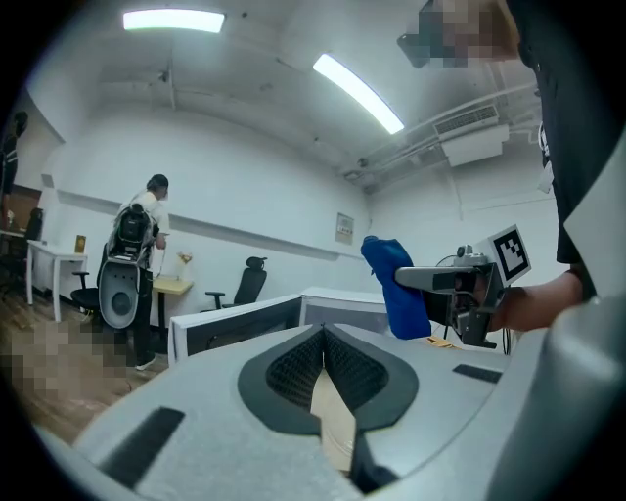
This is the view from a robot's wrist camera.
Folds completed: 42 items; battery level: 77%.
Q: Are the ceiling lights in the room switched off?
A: No, the ceiling lights are on.
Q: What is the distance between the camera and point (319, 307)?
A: approx. 46 cm
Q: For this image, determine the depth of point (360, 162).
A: approx. 213 cm
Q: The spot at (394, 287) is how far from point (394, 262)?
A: approx. 3 cm
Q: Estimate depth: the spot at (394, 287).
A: approx. 18 cm
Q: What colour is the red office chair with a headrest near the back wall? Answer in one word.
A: Black
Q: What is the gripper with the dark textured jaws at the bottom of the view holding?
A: It isn't holding anything; its jaws are empty.
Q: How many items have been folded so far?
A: 42 items have been folded so far.
